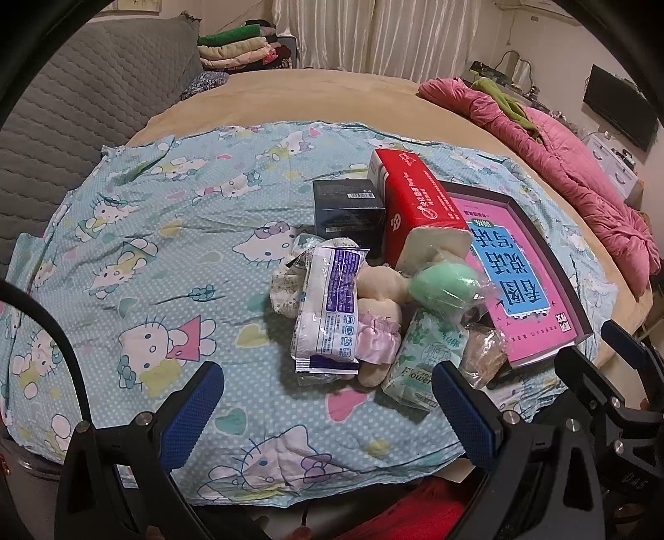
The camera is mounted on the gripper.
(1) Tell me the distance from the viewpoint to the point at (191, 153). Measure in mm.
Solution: about 432 mm
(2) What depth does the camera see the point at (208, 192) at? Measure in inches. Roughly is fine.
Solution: about 14 in
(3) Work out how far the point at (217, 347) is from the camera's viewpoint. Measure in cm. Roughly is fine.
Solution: about 22 cm
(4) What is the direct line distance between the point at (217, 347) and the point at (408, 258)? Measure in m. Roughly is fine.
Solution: about 0.20 m
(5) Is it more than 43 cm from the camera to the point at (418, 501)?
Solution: no
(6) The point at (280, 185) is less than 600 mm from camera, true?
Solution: yes
